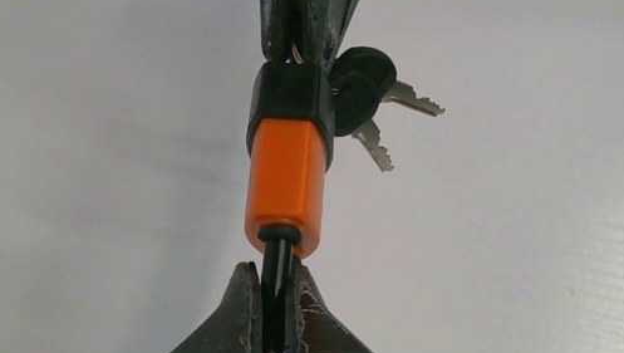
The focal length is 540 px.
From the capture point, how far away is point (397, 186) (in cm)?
29.0

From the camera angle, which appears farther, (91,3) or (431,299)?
(91,3)

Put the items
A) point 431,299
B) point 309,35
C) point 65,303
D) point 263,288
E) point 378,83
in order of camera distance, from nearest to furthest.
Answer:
point 263,288 < point 309,35 < point 378,83 < point 431,299 < point 65,303

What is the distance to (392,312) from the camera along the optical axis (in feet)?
0.867

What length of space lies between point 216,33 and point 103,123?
91 mm

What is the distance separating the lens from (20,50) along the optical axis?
36.5 cm

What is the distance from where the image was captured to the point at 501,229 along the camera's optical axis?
10.76 inches

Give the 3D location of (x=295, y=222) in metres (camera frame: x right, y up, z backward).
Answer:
(-0.004, -0.011, -0.126)

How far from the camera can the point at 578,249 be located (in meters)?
0.265

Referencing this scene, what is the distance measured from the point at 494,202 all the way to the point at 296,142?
0.178 meters

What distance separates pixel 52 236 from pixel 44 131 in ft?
0.239

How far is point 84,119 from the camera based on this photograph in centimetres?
33.5

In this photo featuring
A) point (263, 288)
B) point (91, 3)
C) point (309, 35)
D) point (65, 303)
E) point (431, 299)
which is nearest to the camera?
point (263, 288)

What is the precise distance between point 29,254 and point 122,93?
113 mm

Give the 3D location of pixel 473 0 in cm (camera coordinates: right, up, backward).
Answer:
(9.5, 10.3, -32.9)

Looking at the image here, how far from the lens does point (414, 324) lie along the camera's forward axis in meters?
0.261

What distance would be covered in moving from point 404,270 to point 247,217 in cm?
16.1

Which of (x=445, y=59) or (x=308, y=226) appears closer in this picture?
(x=308, y=226)

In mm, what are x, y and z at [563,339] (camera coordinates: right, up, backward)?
(116, -76, -250)

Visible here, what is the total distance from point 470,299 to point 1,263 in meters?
0.262

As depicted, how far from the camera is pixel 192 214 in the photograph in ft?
0.983

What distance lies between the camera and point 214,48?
0.342 m

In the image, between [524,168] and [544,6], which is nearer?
[524,168]
